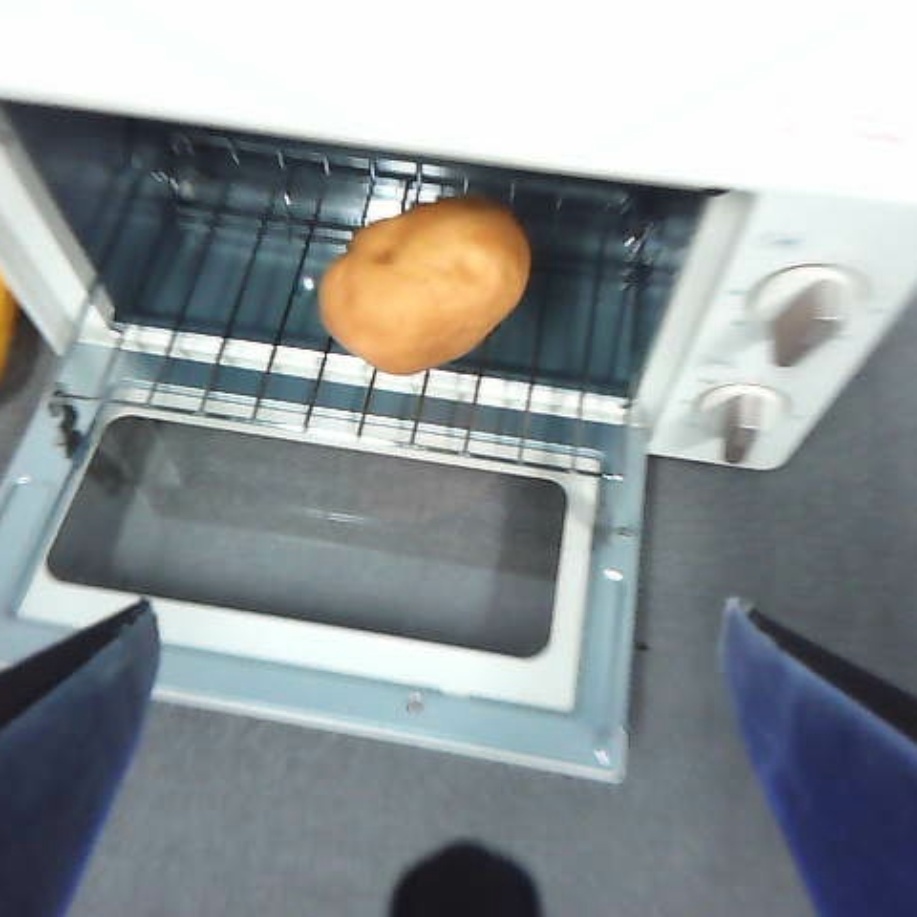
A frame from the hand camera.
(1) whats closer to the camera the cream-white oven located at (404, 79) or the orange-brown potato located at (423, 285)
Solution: the cream-white oven
